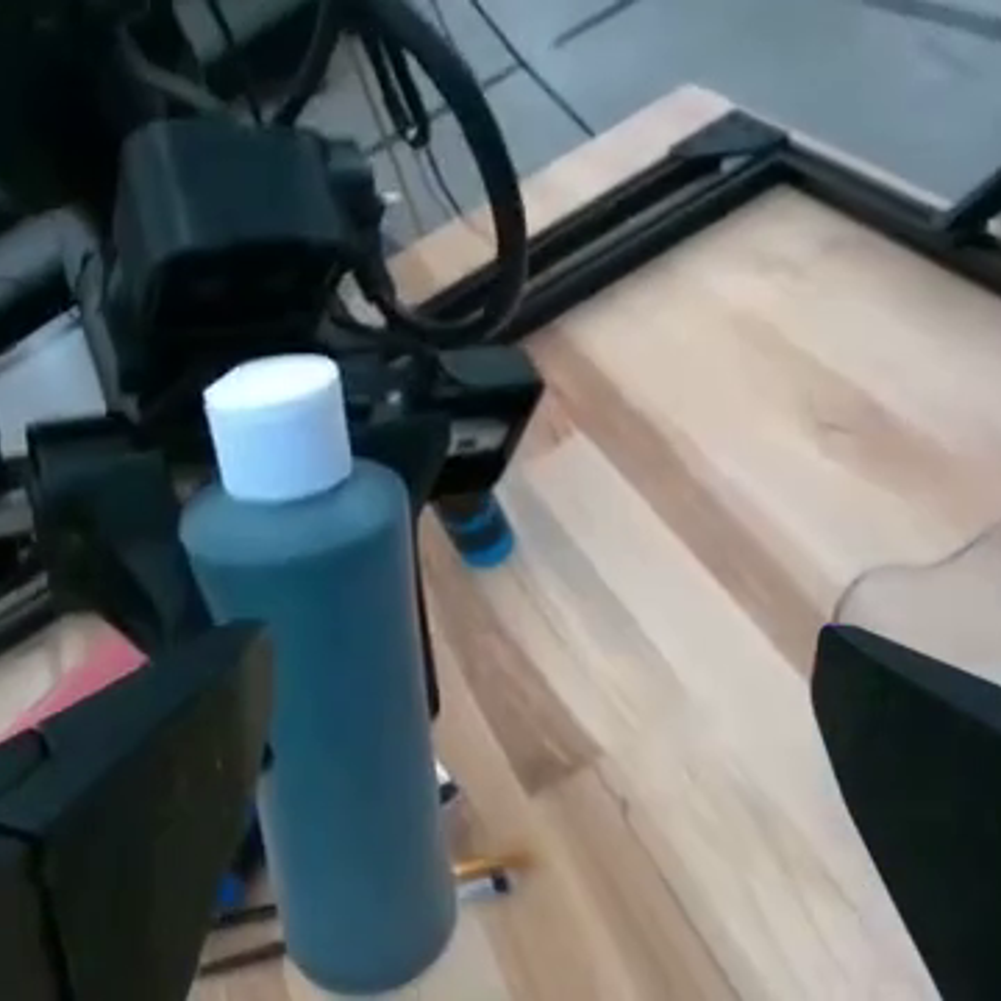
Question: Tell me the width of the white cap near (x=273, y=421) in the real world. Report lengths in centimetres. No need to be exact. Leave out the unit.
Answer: 3

